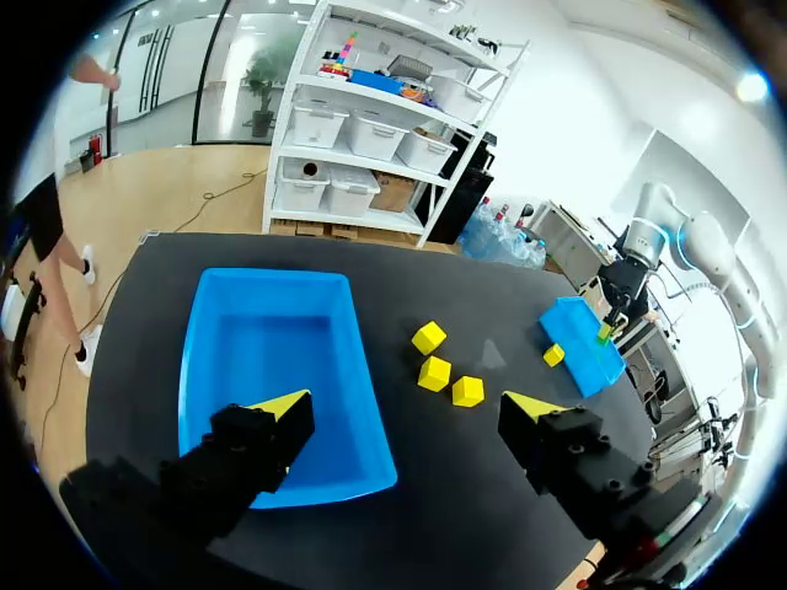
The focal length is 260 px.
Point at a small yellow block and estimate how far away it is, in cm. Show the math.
Position in the image: (431, 337)
Opposite edges: (417, 348), (439, 327)
Span in the image = √((439 − 417)² + (348 − 327)²) = 30 px
Actual span ≈ 4.2 cm
Distance from the camera = focal length × actual span ÷ span in the image = 260 × 4.2 ÷ 30 = 36.4 cm
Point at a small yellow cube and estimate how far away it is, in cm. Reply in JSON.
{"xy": [553, 355], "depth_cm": 44.0}
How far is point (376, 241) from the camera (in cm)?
175.3
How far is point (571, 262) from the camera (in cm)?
252.3
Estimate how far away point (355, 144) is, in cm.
120.3
